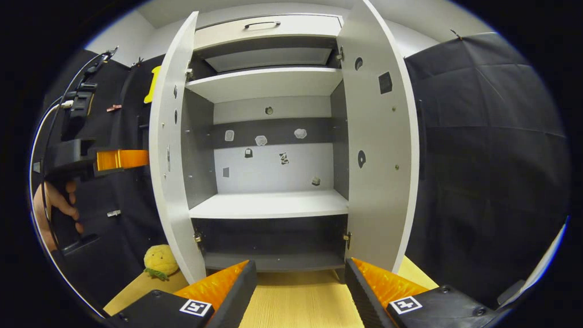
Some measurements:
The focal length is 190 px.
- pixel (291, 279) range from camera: 52.5 cm
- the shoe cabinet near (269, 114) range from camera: 71.9 cm
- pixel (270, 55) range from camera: 63.2 cm
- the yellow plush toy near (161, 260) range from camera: 48.1 cm
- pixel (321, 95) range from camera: 70.9 cm
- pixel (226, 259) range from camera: 50.6 cm
